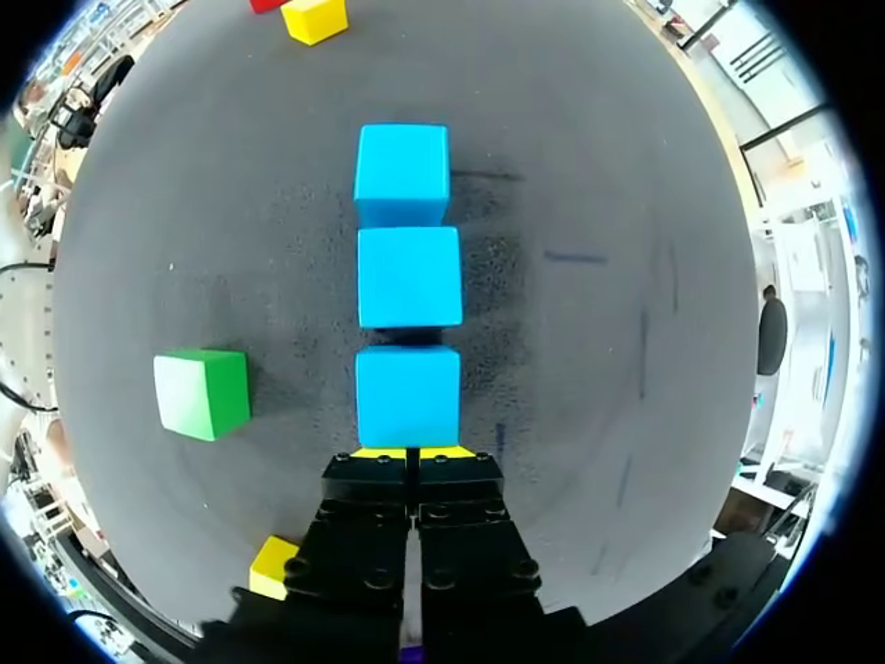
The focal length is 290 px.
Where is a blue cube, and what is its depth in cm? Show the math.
Pixel: (407, 386)
Edge pixels: (357, 397), (458, 397)
Apparent span = 458 - 357 = 101 px
Physical span ≈ 2.9 cm
Distance = focal length × physical span / apparent span = 290 × 2.9 / 101 = 8.3 cm
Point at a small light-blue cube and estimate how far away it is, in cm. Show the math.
Pixel: (407, 266)
Edge pixels: (359, 279), (460, 276)
Apparent span = √((460 - 359)² + (279 - 276)²) = 101 px
Physical span ≈ 2.9 cm
Distance = focal length × physical span / apparent span = 290 × 2.9 / 101 = 8.3 cm
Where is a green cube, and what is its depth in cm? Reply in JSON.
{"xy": [201, 386], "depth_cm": 7.7}
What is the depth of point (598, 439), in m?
0.12
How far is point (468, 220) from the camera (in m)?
0.11
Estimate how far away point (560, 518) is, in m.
0.12
